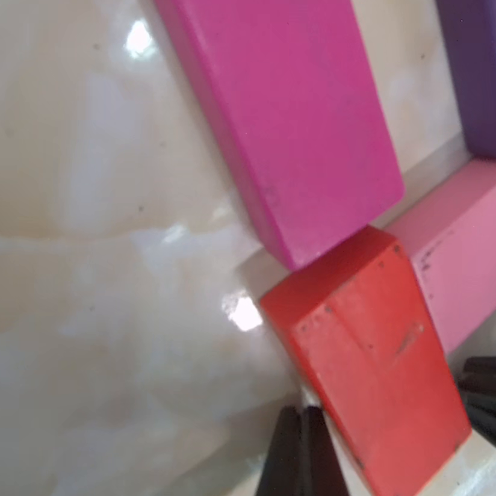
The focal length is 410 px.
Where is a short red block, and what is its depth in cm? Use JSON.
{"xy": [346, 312], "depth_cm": 7.7}
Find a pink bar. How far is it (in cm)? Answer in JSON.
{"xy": [486, 227], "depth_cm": 9.3}
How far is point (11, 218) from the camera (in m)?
0.064
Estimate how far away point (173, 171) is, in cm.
7.4
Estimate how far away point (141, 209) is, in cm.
7.3
